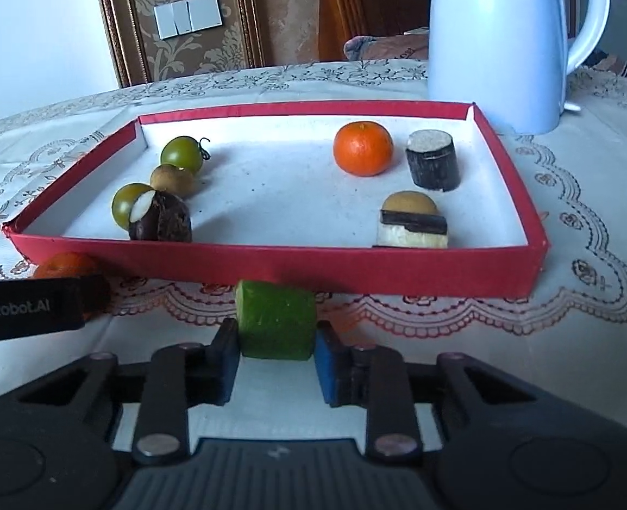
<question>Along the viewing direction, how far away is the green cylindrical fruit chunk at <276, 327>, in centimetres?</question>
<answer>13.6 cm.</answer>
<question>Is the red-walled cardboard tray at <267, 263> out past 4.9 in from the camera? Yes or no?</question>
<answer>Yes.</answer>
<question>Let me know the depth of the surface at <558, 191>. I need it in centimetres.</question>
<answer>25.8 cm.</answer>
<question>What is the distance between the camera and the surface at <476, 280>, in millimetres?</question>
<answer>182 mm.</answer>
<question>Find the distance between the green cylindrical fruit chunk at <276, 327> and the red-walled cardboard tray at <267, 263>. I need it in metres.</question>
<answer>0.059 m.</answer>
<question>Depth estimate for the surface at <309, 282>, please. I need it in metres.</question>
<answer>0.197 m.</answer>
